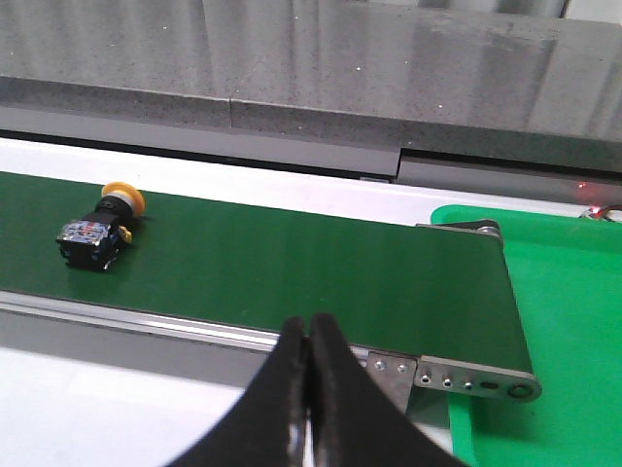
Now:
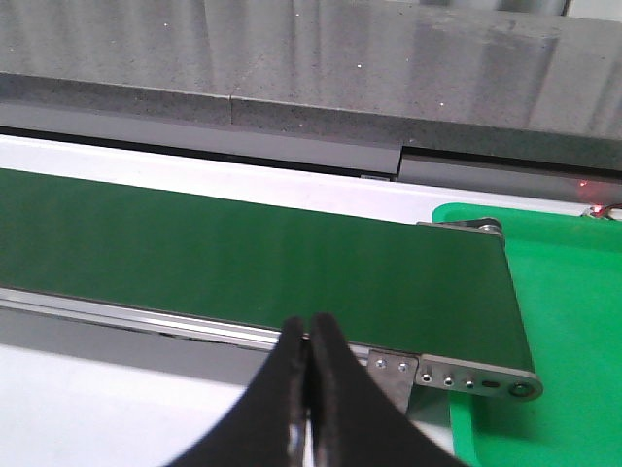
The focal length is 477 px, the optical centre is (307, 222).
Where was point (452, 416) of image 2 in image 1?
[451, 418]
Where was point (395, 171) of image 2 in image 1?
[394, 173]
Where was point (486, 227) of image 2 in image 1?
[485, 228]
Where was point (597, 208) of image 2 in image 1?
[595, 209]
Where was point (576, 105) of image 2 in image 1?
[575, 107]
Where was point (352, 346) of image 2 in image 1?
[351, 347]
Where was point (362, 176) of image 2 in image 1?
[362, 178]
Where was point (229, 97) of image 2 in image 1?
[229, 100]
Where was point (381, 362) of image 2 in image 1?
[380, 363]
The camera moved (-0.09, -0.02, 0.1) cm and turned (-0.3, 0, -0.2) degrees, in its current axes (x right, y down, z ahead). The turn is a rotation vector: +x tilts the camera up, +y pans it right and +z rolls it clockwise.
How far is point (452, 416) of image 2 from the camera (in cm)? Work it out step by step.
Same point in image 1: (451, 418)
Lens distortion: small
Corrected for the turn = (451, 418) rotated by (0.3, 0, 0.2) degrees = (450, 416)
Shift in x = 450 - 452 = -2 px, too small to triangulate
Depth ≈ 33.8 cm
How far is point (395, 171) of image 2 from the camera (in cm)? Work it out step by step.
Same point in image 1: (394, 173)
Lens distortion: small
Corrected for the turn = (394, 173) rotated by (0.3, 0, 0.2) degrees = (394, 171)
Shift in x = 394 - 395 = -1 px, too small to triangulate
Depth ≈ 62.6 cm
